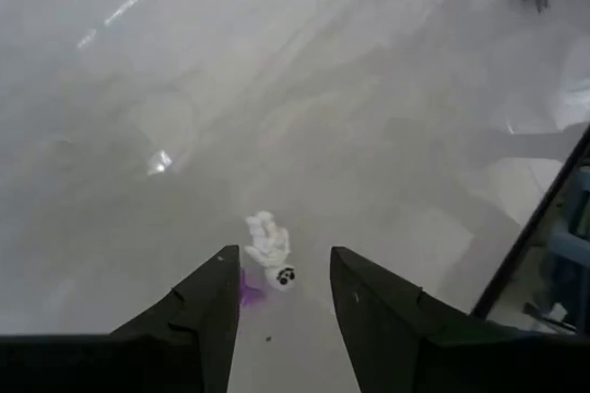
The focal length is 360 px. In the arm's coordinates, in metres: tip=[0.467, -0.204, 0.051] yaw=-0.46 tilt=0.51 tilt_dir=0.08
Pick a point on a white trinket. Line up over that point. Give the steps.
White trinket: pixel (269, 242)
Going straight down, the gripper lands at: (228, 234)
Error right in the image: about 0.020 m
Error up in the image: about -0.005 m
Image right, in the arm's axes = (cos(yaw), sin(yaw)) = (cos(-0.46), sin(-0.46)) = (0.896, -0.444)
Image up, in the arm's axes = (-sin(yaw), cos(yaw)) = (0.444, 0.896)
Move = error right * image right + error up * image up = 0.020 * (0.896, -0.444) + (-0.005) * (0.444, 0.896) = (0.016, -0.013) m
New position = tip + move = (0.467, -0.204) + (0.016, -0.013) = (0.483, -0.217) m
Distance to move = sqrt(0.016^2 + (-0.013)^2) = 0.021 m
Lined up before moving (within 0.02 m)? 0.021 >= 0.02, so no
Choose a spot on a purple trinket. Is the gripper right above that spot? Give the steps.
Purple trinket: pixel (250, 289)
Going straight down, the gripper lands at: (228, 234)
Error right in the image: about 0.011 m
Error up in the image: about -0.026 m
Image right, in the arm's axes = (cos(yaw), sin(yaw)) = (cos(-0.46), sin(-0.46)) = (0.896, -0.444)
Image up, in the arm's axes = (-sin(yaw), cos(yaw)) = (0.444, 0.896)
Move = error right * image right + error up * image up = 0.011 * (0.896, -0.444) + (-0.026) * (0.444, 0.896) = (-0.002, -0.028) m
New position = tip + move = (0.467, -0.204) + (-0.002, -0.028) = (0.465, -0.232) m
Distance to move = sqrt((-0.002)^2 + (-0.028)^2) = 0.028 m
Lined up (within 0.02 m)? 0.028 >= 0.02, so no
